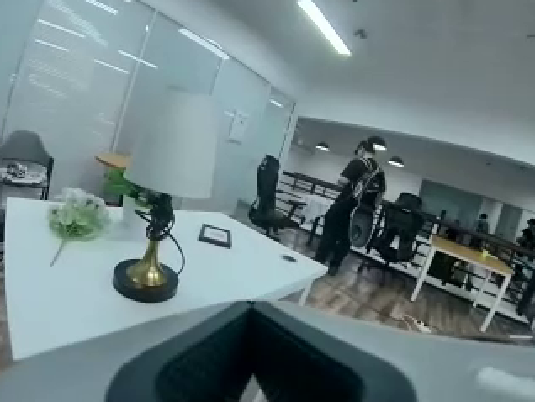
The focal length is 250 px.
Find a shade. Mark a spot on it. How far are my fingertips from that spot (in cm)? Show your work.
Where the fingertips would meet: at (263, 290), depth ≈ 11.0 cm
Shade: at (174, 153), depth ≈ 37.7 cm
Ahead = object depth − fingertip depth = 37.7 − 11.0 = 26.7 cm
Right of the fingertips ≈ -11.8 cm
Down from the fingertips ≈ -8.4 cm
Straight-line distance = √(ahead² + right² + down²) = √(26.7² + (-11.8)² + (-8.4)²) = 30.4 cm
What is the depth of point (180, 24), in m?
2.60
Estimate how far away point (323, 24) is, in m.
2.57
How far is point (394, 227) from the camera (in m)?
2.82
